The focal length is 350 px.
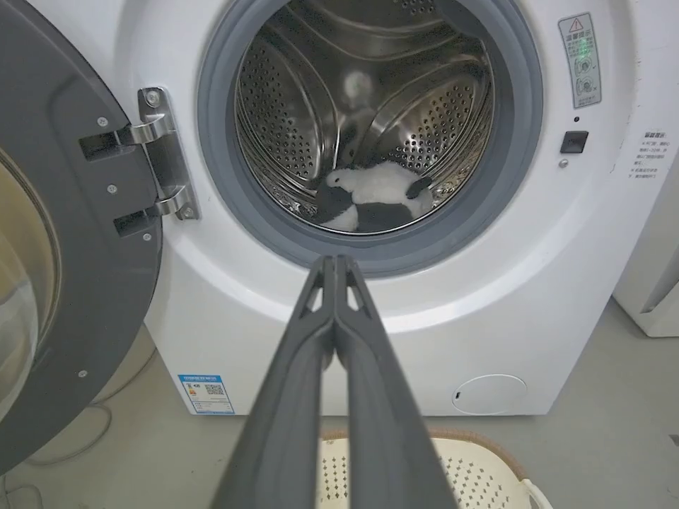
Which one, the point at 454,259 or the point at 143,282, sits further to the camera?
the point at 454,259

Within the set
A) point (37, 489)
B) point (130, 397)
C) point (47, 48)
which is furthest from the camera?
point (130, 397)

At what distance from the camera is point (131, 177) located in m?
0.309

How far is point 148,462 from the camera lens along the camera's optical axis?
1.869 feet

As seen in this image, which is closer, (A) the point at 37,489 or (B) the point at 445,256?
(B) the point at 445,256

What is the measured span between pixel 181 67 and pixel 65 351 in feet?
0.954

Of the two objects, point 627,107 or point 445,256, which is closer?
point 627,107

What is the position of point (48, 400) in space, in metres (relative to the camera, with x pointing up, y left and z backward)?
(-0.142, 0.283, -0.328)

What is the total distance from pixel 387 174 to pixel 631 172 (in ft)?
1.190

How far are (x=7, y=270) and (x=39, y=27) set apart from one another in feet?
0.577

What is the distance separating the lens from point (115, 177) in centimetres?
30.0

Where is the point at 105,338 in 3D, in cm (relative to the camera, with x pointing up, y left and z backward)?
(-8.7, 24.0, -34.9)

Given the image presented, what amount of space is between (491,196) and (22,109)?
42.0 centimetres

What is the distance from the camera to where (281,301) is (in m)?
0.469

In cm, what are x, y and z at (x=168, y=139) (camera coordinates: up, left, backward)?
(11.6, 17.3, -34.4)

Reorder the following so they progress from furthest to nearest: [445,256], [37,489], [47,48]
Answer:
[37,489]
[445,256]
[47,48]

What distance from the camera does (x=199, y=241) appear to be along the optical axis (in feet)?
1.372

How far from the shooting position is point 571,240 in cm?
37.5

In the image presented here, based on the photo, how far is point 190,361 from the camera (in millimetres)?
518

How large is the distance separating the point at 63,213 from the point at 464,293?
0.433m

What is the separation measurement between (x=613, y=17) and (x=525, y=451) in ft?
1.944

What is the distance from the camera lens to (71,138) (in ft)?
0.877

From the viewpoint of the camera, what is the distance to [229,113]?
34.5 cm
